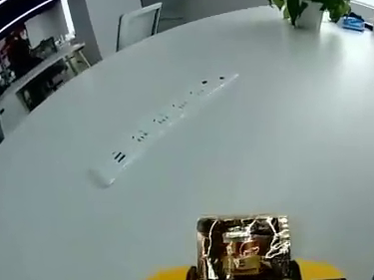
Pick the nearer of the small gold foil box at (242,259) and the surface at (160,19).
The small gold foil box at (242,259) is closer to the camera.
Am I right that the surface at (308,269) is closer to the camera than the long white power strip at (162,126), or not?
yes
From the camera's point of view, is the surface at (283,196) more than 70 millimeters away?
yes
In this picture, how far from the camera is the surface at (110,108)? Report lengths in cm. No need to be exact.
I'd estimate 40 centimeters.
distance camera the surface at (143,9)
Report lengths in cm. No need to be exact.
Around 87 centimeters.
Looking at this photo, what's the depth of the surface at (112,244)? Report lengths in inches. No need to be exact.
It's roughly 7 inches from the lens.
